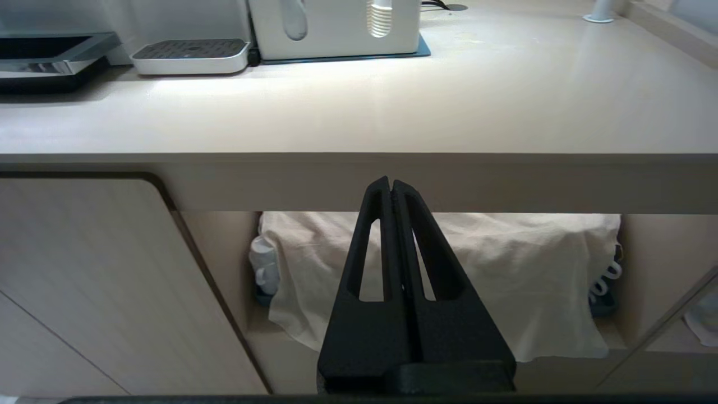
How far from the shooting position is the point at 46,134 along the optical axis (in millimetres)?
486

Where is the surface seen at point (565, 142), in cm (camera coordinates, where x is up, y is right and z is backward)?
(7.6, 24.6, -43.2)

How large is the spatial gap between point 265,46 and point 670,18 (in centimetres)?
74.9

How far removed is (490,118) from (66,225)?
622 millimetres

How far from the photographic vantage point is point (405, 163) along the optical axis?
436mm

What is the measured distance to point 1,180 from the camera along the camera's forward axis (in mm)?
473

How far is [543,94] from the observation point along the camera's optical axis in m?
0.521

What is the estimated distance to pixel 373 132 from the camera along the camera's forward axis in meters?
0.460

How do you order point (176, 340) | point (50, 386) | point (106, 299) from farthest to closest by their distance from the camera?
1. point (50, 386)
2. point (176, 340)
3. point (106, 299)

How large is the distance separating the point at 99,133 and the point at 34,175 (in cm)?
9.8

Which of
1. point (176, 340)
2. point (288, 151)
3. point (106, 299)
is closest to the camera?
point (288, 151)

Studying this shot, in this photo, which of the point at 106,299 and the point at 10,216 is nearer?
the point at 10,216

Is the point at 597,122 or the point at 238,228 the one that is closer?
the point at 597,122

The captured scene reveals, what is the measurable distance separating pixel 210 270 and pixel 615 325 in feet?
2.744

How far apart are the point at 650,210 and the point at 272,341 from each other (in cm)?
72.4

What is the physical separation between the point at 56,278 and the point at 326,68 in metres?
0.592

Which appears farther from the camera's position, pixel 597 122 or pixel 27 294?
pixel 27 294

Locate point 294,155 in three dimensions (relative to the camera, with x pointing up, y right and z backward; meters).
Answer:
(0.061, -0.078, -0.437)

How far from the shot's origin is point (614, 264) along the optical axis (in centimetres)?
73.3

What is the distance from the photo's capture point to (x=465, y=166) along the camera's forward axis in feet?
1.432

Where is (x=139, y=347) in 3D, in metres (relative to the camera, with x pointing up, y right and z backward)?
(-0.314, -0.490, -0.805)

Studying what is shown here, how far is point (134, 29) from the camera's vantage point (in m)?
0.631

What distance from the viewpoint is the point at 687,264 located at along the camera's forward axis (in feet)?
1.981
